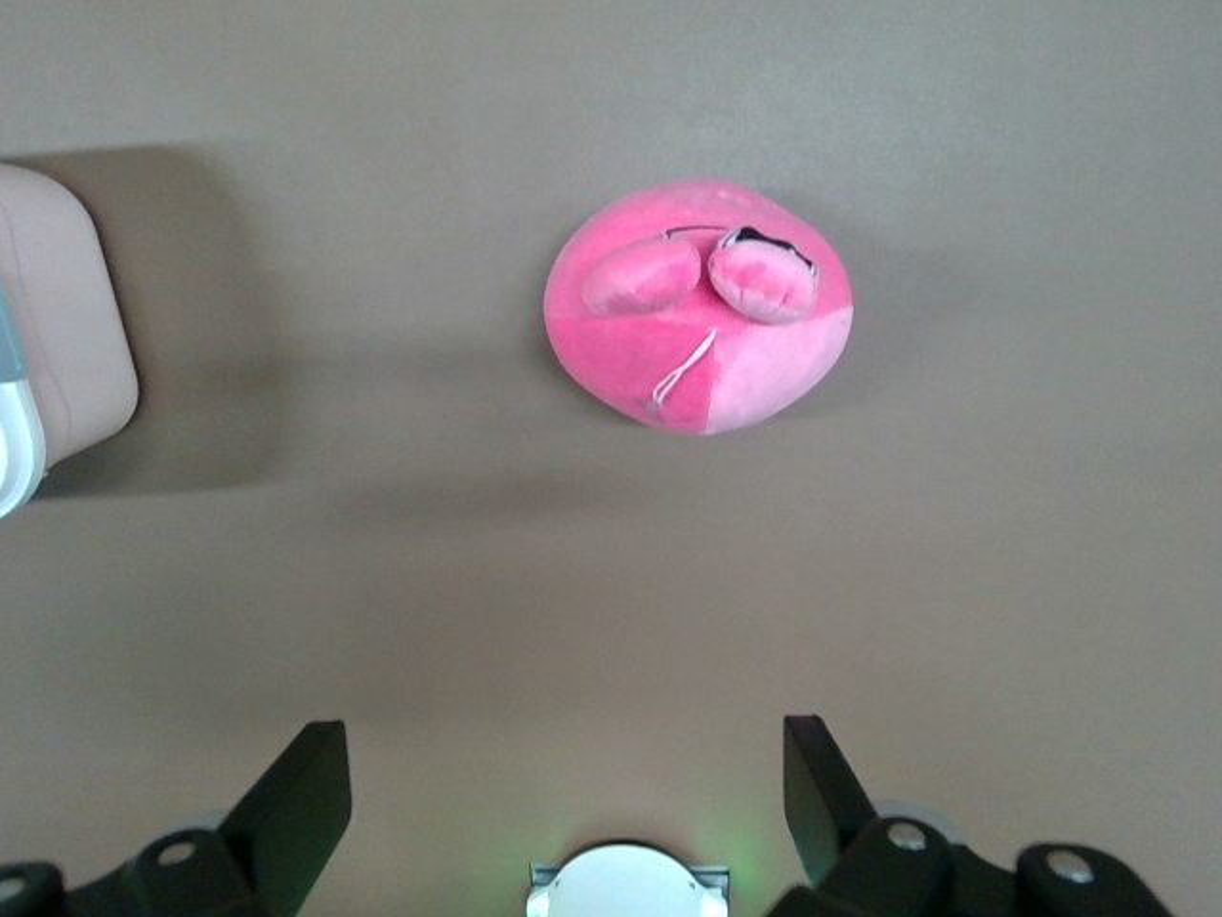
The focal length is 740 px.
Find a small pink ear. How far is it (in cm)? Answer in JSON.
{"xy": [646, 276], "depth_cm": 34.2}
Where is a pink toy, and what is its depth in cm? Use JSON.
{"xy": [697, 306], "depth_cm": 38.0}
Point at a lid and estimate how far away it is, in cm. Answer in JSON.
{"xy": [23, 447], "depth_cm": 43.0}
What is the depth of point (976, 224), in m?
0.498
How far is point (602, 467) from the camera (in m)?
0.566
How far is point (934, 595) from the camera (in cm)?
58.1
